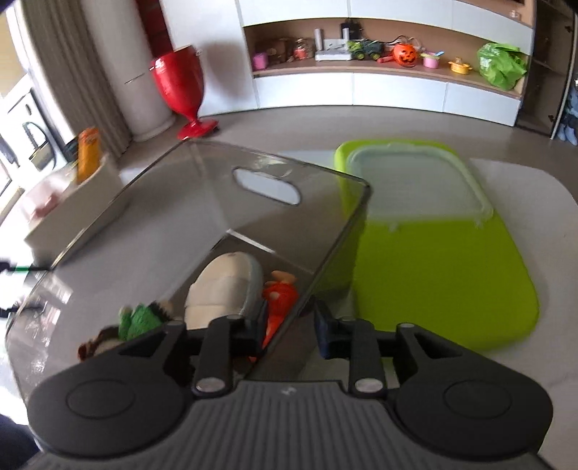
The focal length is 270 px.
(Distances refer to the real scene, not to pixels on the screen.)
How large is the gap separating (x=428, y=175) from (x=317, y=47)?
1.499 metres

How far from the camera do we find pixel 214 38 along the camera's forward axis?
3.758ft

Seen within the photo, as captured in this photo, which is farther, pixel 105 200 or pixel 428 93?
pixel 428 93

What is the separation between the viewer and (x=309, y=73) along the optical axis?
4.221ft

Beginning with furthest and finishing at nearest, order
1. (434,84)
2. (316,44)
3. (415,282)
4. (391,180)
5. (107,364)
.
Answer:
1. (316,44)
2. (434,84)
3. (391,180)
4. (415,282)
5. (107,364)

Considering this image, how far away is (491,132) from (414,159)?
1355mm

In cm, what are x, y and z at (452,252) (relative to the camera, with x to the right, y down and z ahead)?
(18.8, 0.9, 27.3)

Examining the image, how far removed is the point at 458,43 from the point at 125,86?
2102mm

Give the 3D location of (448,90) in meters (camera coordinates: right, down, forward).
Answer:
(0.917, -0.890, 1.164)

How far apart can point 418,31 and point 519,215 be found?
1.554 metres

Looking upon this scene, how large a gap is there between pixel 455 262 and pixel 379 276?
0.313 feet

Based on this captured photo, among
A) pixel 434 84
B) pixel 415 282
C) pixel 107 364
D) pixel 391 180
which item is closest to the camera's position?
pixel 107 364

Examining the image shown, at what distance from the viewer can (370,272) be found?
0.277 meters

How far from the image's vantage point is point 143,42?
1127 millimetres

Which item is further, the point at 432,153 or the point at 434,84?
the point at 434,84

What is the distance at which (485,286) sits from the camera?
0.782ft

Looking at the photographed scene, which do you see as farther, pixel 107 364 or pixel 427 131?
pixel 427 131

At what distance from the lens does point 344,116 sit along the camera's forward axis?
52.22 inches

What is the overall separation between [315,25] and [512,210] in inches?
63.14

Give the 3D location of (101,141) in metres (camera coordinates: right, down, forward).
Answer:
(-1.165, -0.638, 1.282)

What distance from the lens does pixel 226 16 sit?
103.2 centimetres

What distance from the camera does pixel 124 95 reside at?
1278 millimetres

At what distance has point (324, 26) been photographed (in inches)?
49.12
